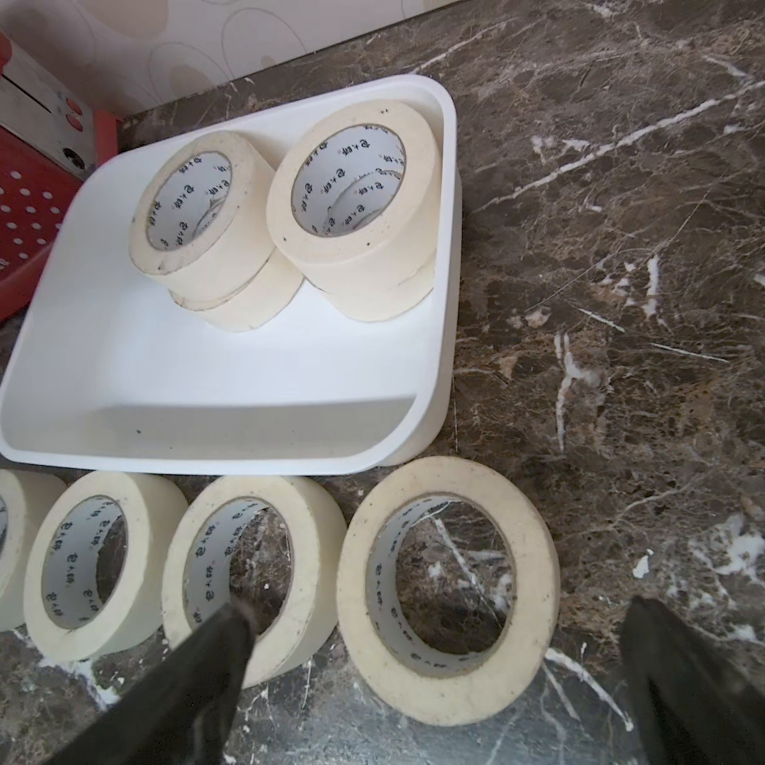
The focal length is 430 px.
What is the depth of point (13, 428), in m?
0.312
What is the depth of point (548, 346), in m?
0.274
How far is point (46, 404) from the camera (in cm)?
33.9
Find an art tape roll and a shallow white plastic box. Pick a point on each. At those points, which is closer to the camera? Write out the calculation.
Art tape roll: at (444, 689), depth: about 20.1 cm
Shallow white plastic box: at (133, 389), depth: about 38.1 cm
Compare the depths: 20.1 < 38.1
Closer: art tape roll
